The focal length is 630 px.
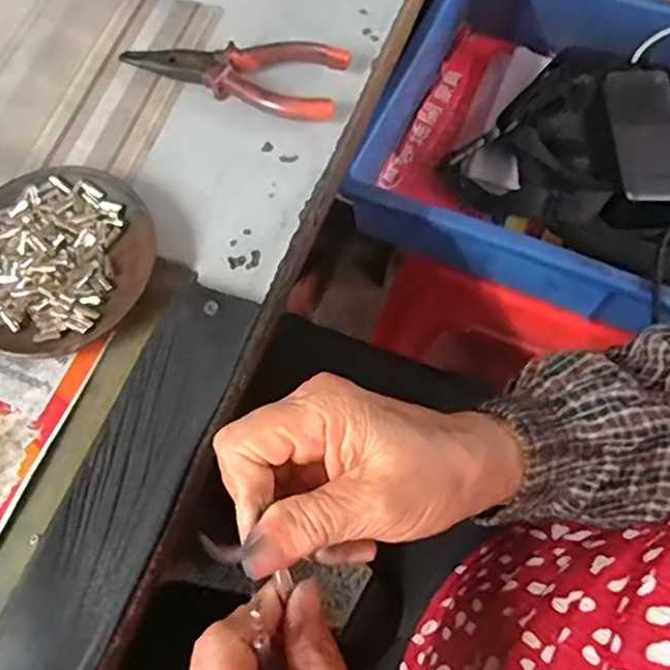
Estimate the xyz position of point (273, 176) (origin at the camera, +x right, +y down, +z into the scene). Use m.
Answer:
(-0.039, -0.096, 0.387)

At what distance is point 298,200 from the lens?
0.380 m

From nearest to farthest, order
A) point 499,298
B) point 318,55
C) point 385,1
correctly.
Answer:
point 318,55 → point 385,1 → point 499,298

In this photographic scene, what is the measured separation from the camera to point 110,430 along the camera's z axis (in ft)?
1.008

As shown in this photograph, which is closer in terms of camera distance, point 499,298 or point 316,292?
point 499,298

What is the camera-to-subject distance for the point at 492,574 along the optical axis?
364 millimetres

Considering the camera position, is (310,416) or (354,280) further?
(354,280)

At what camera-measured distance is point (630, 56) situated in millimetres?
609

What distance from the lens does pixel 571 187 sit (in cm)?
55.9

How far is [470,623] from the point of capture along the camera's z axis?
1.138 ft

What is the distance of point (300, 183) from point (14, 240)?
0.167 meters

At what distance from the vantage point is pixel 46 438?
1.028 feet

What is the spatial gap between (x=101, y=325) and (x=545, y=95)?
0.470 m

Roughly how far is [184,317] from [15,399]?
0.099 meters

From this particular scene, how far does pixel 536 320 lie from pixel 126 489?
386 mm

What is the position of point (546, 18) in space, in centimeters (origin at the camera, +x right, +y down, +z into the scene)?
(19.3, -29.3, 61.7)

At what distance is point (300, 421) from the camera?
0.232 meters

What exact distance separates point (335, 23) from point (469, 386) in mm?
295

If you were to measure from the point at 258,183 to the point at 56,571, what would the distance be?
0.243 meters

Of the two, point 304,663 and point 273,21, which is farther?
point 273,21

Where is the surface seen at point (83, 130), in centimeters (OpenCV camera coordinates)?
(-16.1, -13.0, 39.8)

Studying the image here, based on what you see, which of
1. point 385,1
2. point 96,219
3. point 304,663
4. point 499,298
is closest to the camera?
point 304,663

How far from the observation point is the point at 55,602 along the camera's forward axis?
0.276 meters
